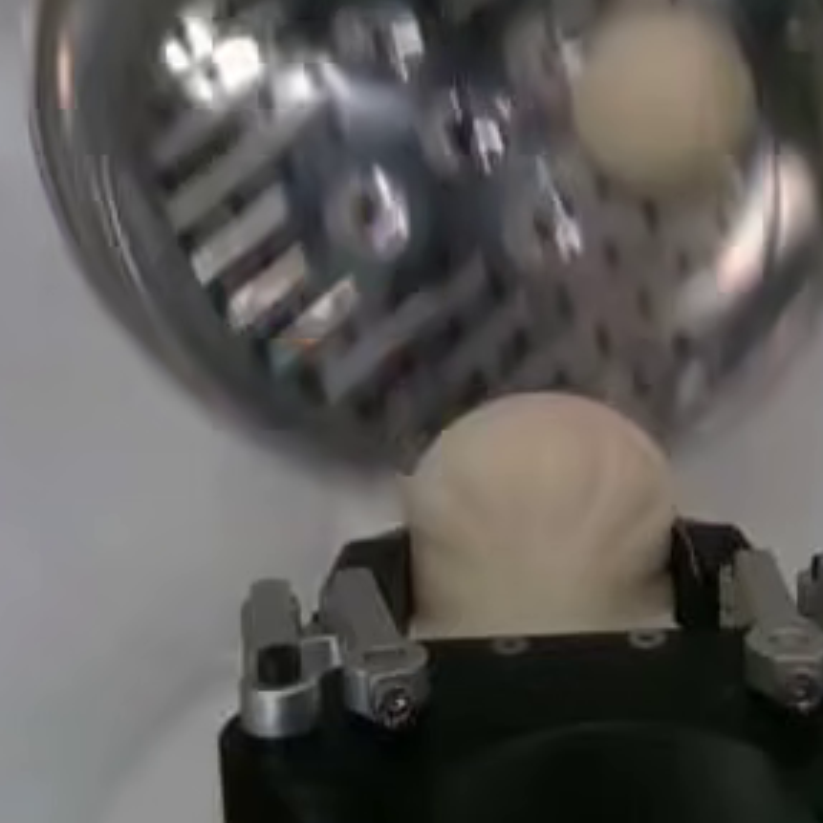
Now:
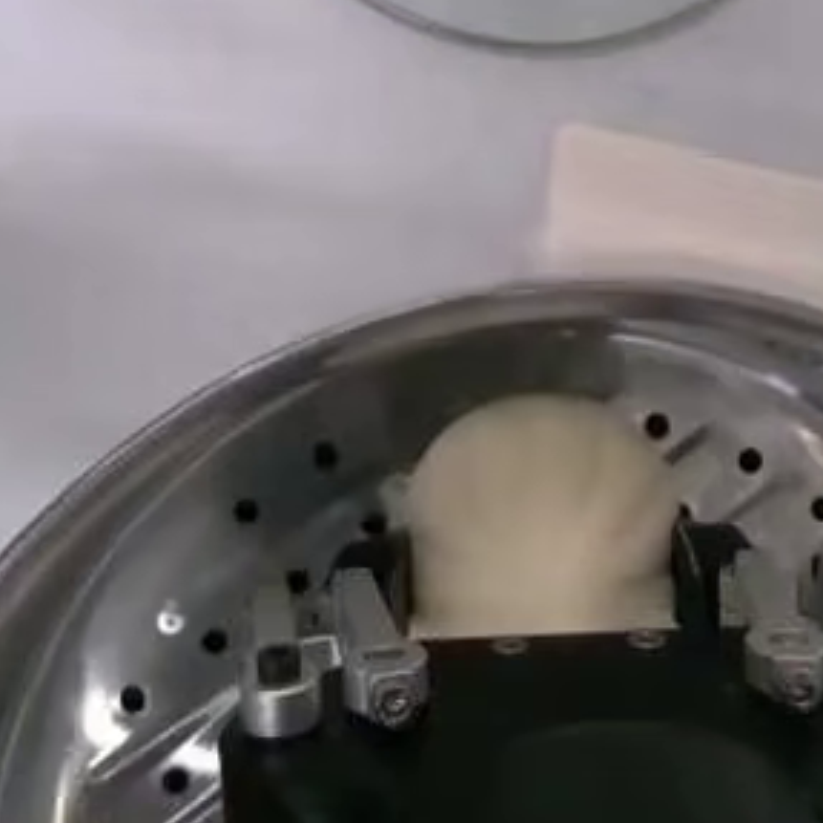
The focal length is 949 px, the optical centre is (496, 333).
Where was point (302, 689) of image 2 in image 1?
on the gripper
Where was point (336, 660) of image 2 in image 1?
on the gripper
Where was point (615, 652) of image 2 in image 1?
on the gripper
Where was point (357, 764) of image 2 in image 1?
on the gripper
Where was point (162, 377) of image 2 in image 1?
hidden
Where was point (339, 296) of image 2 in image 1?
out of view
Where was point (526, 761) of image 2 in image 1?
on the gripper
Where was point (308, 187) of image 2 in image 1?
out of view
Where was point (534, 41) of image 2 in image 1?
out of view
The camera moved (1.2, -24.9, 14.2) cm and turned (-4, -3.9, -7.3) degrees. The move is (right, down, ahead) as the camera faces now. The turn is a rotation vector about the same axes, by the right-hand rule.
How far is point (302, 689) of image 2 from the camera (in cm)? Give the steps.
In image 1: it moves with the camera, so can't triangulate
Depth ≈ 14.4 cm
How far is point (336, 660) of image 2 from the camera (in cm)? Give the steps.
In image 1: it moves with the camera, so can't triangulate
Depth ≈ 15.6 cm
